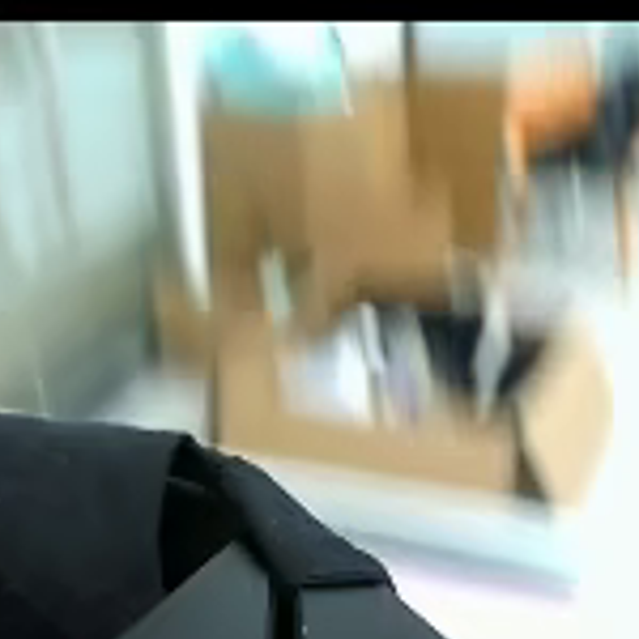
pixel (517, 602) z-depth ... 108 centimetres.
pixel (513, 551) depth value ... 116 centimetres.
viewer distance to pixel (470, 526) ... 120 centimetres.
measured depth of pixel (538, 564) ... 114 centimetres.
